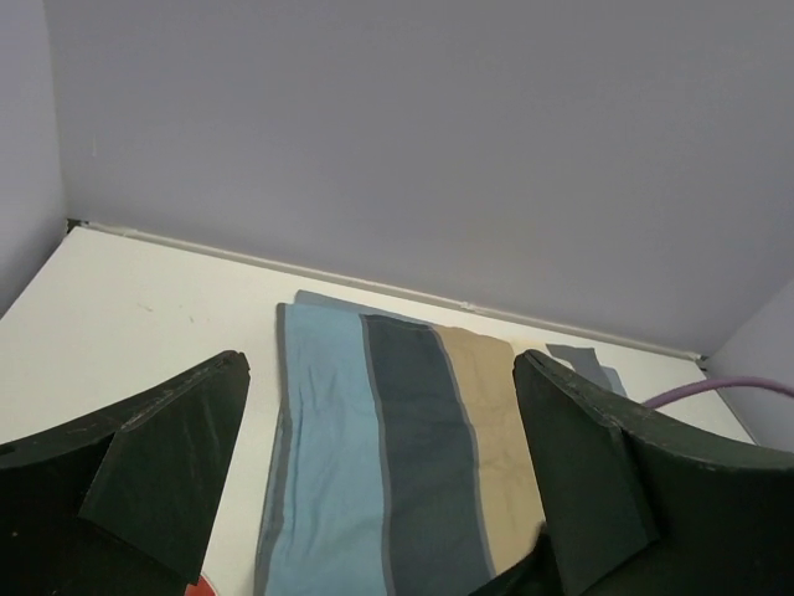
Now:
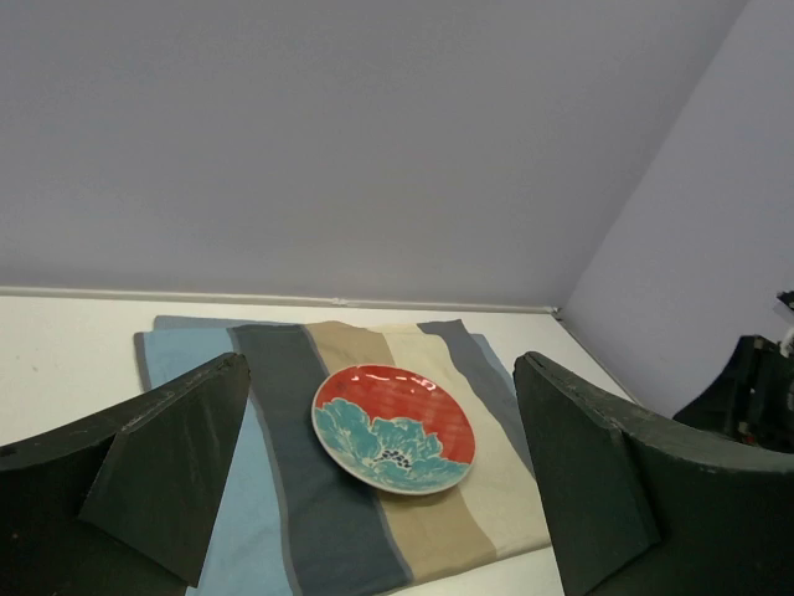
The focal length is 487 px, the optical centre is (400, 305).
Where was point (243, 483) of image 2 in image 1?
[354, 469]
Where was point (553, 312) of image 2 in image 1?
[697, 360]
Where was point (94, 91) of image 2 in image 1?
[285, 74]
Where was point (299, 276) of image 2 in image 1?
[434, 274]
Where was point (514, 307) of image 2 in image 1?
[653, 345]
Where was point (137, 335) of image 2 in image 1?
[279, 306]
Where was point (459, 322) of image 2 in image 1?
[591, 351]
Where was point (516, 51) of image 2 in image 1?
[720, 65]
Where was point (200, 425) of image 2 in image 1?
on the gripper
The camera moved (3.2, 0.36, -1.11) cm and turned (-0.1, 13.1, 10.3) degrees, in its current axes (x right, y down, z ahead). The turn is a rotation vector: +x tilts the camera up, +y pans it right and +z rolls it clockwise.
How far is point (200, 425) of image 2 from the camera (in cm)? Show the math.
Same point in image 1: it moves with the camera, so can't triangulate
Depth by eye ≈ 11.5 cm
